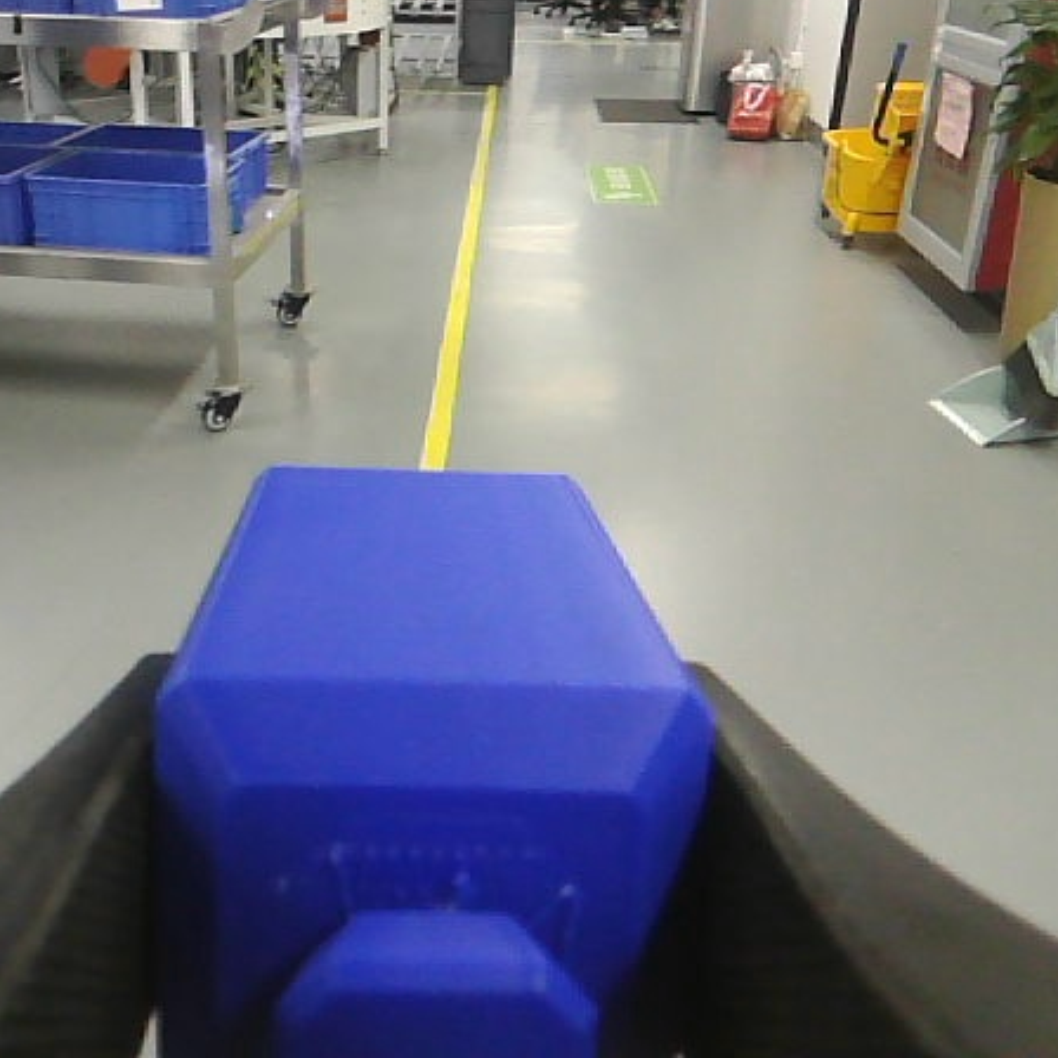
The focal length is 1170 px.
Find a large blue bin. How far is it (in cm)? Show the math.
Pixel: (428, 702)
Edge pixels: (156, 765), (707, 757)
Apparent size = sqrt((707 - 156)**2 + (765 - 757)**2) = 551 px
True size ~ 4.4 cm
Depth = focal length * true size / apparent size = 1170 * 4.4 / 551 = 9.3 cm
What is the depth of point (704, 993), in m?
0.094
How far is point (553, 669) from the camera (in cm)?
9.8
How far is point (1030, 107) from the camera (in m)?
2.784
